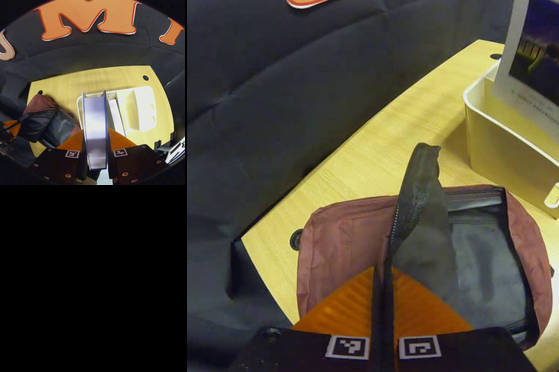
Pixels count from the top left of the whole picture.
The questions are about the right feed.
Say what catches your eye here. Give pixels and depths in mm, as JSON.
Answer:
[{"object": "schoolbag", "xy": [339, 239], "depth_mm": 362}]

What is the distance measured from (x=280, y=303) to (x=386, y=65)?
67.0 centimetres

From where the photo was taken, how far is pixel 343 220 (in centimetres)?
37.3

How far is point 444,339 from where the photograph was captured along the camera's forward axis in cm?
6.7

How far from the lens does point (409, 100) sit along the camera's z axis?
0.64 metres

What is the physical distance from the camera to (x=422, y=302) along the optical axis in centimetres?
10.0

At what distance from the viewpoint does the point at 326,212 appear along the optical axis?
38.2cm

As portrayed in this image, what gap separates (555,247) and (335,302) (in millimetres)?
415

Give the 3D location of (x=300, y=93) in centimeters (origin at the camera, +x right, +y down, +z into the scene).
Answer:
(-13.4, -19.2, 38.7)

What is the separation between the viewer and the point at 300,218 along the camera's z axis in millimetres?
535

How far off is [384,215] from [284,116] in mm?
271

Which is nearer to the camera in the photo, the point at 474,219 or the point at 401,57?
the point at 474,219

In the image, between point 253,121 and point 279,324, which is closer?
point 253,121

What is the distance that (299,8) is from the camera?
9.89 inches

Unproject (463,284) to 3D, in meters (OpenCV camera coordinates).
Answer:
(0.134, 0.167, 0.305)

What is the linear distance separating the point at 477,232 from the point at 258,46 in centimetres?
47.1

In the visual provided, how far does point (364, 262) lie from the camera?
0.34 meters

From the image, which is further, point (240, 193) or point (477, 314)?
point (240, 193)
